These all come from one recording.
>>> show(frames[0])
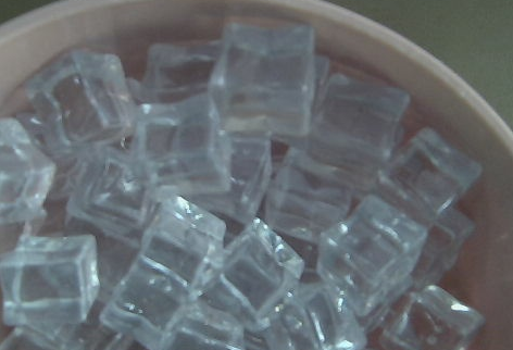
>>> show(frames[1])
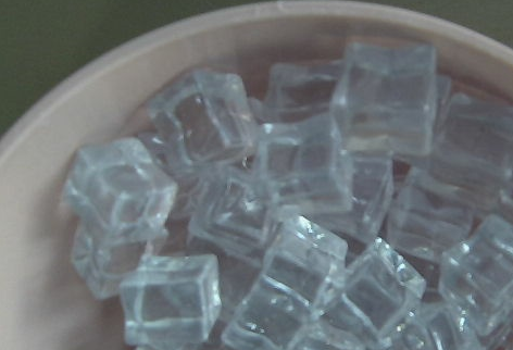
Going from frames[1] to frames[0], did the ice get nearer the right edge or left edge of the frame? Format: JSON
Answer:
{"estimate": "left edge"}
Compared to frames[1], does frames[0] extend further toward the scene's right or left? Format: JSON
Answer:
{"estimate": "right"}
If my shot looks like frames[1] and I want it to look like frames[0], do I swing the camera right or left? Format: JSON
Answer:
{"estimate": "right"}
